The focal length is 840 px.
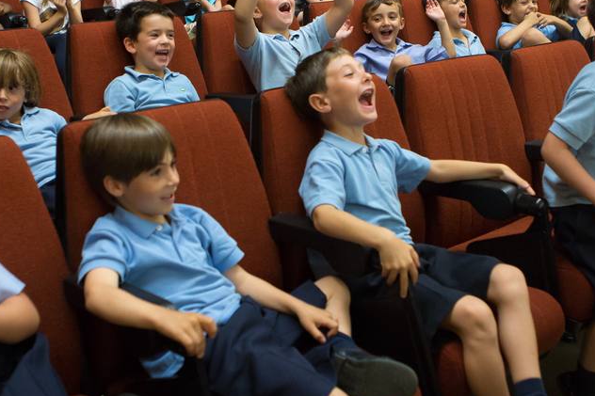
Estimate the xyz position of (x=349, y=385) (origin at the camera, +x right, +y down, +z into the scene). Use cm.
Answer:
(8, 29, 131)

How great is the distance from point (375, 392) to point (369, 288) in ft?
0.90

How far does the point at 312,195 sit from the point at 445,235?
462 millimetres

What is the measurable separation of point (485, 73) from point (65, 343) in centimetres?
126

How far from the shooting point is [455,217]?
195 cm

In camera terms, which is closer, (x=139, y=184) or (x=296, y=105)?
(x=139, y=184)

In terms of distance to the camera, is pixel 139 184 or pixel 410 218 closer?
pixel 139 184

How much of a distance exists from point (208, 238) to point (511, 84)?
116cm

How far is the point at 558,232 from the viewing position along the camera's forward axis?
73.1 inches

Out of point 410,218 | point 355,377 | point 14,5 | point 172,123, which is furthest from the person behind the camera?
point 14,5

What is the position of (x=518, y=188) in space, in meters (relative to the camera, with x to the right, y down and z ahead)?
(0.45, -0.02, 1.74)

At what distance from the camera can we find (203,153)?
1.61 m

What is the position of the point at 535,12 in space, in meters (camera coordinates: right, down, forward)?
(1.00, -0.78, 3.50)

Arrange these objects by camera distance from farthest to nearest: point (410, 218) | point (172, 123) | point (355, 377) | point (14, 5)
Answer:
point (14, 5) → point (410, 218) → point (172, 123) → point (355, 377)

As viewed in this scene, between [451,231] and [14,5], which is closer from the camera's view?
[451,231]

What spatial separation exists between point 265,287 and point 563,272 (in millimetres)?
673

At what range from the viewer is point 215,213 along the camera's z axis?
1.59m

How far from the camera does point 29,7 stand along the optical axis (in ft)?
10.4

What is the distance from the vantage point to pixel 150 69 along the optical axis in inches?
94.2

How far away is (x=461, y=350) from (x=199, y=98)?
1.29 meters

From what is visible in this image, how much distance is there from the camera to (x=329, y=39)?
8.97ft

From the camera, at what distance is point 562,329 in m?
1.67

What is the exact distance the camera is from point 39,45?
2272 mm
